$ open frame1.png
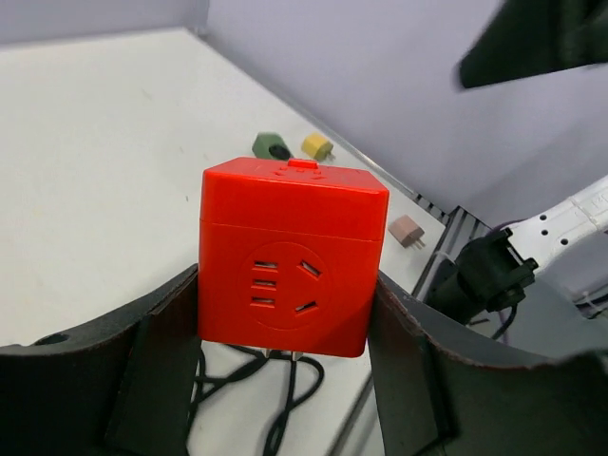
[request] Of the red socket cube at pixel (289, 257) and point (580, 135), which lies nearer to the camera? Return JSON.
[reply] {"answer": "red socket cube at pixel (289, 257)"}
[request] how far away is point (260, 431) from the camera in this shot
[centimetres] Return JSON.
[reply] {"answer_cm": 35.1}
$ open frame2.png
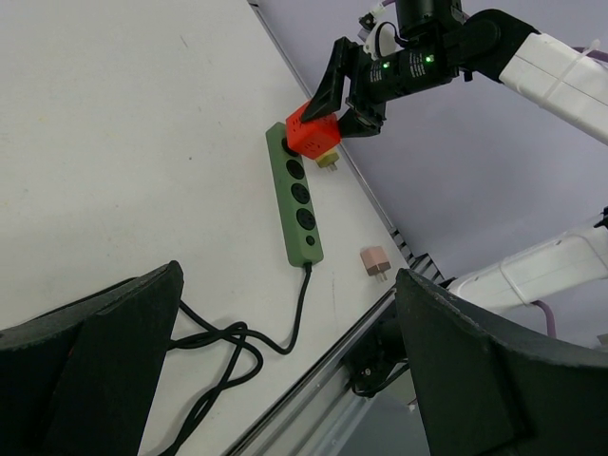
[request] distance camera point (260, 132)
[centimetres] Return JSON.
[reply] {"answer_cm": 62.7}
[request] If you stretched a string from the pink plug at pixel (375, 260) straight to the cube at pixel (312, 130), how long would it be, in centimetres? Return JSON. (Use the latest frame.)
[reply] {"answer_cm": 24.9}
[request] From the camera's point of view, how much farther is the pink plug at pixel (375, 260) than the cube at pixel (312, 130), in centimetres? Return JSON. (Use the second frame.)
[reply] {"answer_cm": 10.1}
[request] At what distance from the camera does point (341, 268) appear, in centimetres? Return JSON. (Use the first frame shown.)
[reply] {"answer_cm": 11.7}
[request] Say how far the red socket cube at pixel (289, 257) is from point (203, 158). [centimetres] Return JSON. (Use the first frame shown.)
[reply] {"answer_cm": 48.8}
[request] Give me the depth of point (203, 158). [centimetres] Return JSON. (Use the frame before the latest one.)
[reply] {"answer_cm": 56.6}
